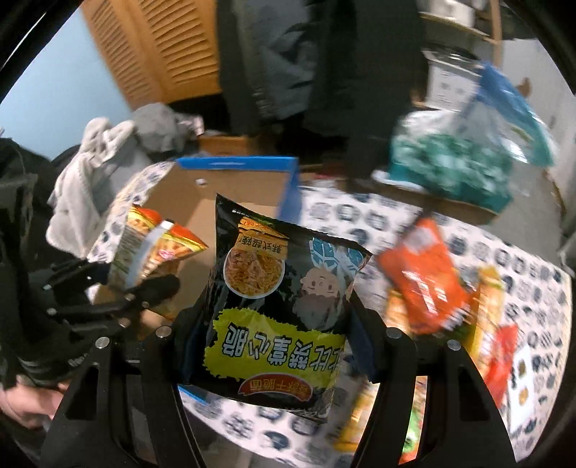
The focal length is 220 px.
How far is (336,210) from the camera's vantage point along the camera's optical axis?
351 mm

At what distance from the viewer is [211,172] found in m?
0.364

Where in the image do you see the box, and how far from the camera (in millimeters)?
[244, 194], 390 millimeters

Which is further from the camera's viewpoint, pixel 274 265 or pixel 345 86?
pixel 345 86

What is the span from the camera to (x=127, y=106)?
2.815ft

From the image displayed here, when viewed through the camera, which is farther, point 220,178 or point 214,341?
point 220,178

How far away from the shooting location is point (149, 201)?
0.321 metres

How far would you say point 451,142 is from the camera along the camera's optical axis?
1.083 feet

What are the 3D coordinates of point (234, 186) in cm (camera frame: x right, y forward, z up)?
(-7.7, 37.9, 8.1)

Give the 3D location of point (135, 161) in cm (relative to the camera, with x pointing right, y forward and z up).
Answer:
(-41.5, 52.2, 20.8)

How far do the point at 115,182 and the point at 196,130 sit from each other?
0.517 metres

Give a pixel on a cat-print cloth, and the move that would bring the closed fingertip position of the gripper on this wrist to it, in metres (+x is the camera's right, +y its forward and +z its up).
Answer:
[378,215], offset (0.158, 0.200, 0.064)

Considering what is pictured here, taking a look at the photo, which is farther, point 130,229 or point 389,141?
point 389,141

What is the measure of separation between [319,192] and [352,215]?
0.078m

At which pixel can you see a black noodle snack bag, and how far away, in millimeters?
(284,298), 85 millimeters

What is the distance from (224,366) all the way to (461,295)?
24.5cm

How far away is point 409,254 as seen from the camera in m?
0.216

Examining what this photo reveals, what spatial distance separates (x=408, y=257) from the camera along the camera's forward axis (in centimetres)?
21.5

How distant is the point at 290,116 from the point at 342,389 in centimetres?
62.3

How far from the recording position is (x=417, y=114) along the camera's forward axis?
411 millimetres
